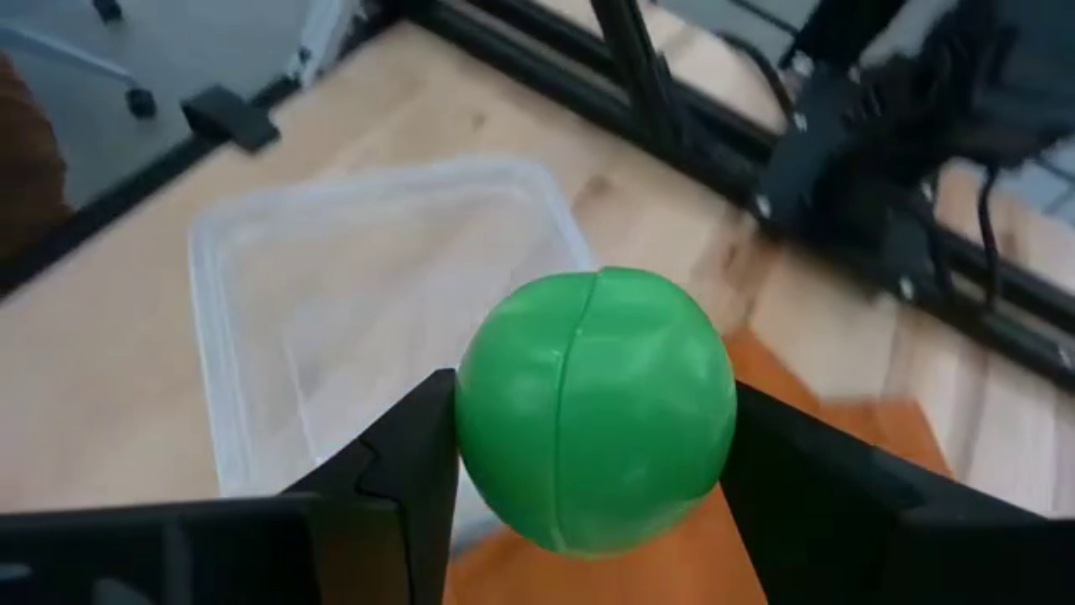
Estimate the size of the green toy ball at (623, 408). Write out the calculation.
True size ≈ 4.4 cm
Endpoints: (457, 431), (735, 394)
Apparent size = √((735 - 457)² + (431 - 394)²) = 280 px
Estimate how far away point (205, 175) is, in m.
0.322
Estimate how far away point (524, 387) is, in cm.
8.0
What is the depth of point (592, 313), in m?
0.084
